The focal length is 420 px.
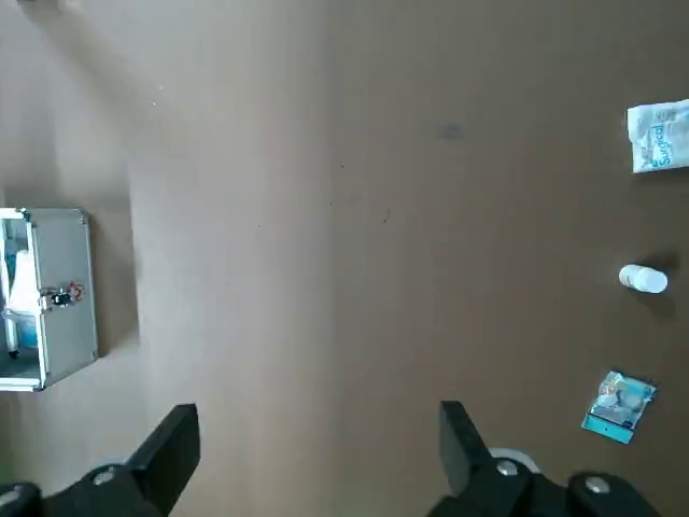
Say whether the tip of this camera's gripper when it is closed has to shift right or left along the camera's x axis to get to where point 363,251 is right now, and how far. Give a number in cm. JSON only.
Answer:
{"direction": "right", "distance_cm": 3.5}

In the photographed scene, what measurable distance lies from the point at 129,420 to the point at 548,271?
2.335ft

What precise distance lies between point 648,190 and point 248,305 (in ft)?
1.998

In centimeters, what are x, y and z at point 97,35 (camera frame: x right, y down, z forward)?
(-37.2, -33.7, 61.9)

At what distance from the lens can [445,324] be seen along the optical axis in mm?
630

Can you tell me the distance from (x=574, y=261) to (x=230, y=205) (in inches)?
20.32

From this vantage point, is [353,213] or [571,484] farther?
[353,213]

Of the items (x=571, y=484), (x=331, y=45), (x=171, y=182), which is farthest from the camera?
(x=171, y=182)

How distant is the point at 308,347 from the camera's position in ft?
2.141

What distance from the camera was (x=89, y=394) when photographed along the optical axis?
2.277 feet

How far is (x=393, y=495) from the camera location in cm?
67.2

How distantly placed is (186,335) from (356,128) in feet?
1.371

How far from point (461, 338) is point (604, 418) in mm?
251

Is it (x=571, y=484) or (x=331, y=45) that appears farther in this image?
(x=331, y=45)

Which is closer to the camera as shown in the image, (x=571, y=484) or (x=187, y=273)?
(x=571, y=484)

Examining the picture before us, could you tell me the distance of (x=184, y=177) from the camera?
0.635 metres

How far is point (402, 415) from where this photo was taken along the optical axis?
65.4 centimetres

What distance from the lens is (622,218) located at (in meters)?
0.592

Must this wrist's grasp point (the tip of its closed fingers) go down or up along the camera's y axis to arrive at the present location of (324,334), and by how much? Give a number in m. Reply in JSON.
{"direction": "down", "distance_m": 0.060}

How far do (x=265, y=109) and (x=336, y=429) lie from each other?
506mm

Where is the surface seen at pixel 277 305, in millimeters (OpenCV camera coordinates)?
(-107, 70, 648)

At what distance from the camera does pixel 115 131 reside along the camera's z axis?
635 millimetres

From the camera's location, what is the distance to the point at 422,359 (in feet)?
2.099

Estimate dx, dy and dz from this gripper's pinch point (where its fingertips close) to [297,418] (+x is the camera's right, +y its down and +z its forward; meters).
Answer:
(-0.069, 0.200, 0.513)

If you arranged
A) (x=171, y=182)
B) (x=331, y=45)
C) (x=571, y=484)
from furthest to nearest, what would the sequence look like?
(x=171, y=182) > (x=331, y=45) > (x=571, y=484)

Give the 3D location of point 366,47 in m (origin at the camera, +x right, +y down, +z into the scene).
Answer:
(0.029, -0.302, 0.590)

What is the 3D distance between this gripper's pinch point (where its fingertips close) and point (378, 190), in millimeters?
488
